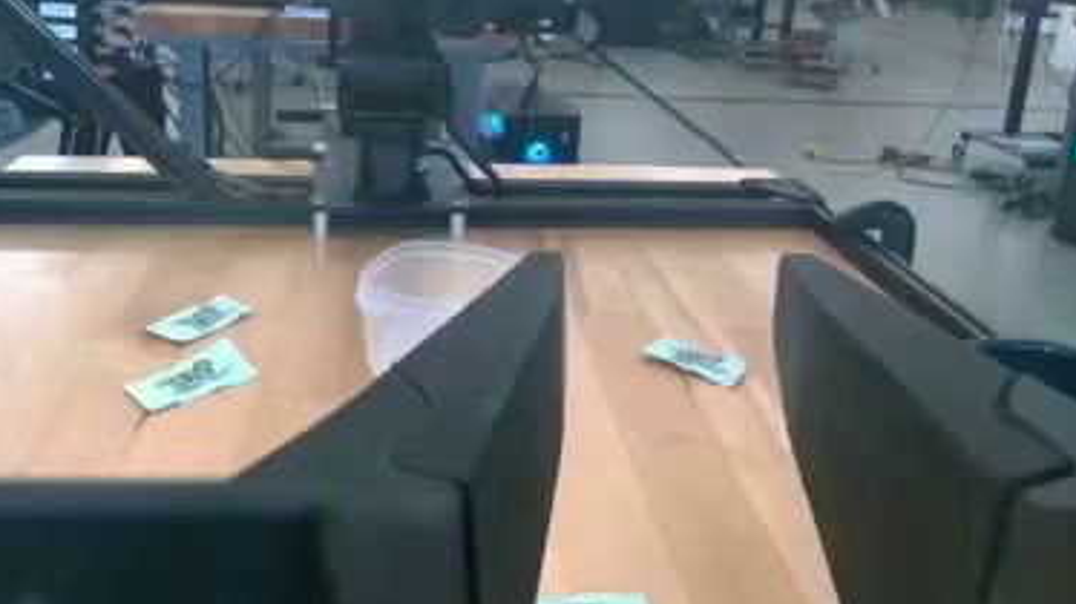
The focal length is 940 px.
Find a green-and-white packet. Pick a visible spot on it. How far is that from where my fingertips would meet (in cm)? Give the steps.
Where the fingertips would meet: pixel (673, 326), depth ~ 10.9 cm
Green-and-white packet: pixel (217, 369), depth ~ 51.5 cm
Forward = object depth - fingertip depth = 51.5 - 10.9 = 40.6 cm
Right of the fingertips ~ -21.2 cm
Down from the fingertips ~ 9.3 cm
Distance = sqrt(forward**2 + right**2 + down**2) = sqrt(40.6**2 + (-21.2)**2 + 9.3**2) = 46.7 cm
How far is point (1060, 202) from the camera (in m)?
3.790
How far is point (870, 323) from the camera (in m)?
0.085
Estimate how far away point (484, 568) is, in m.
0.067
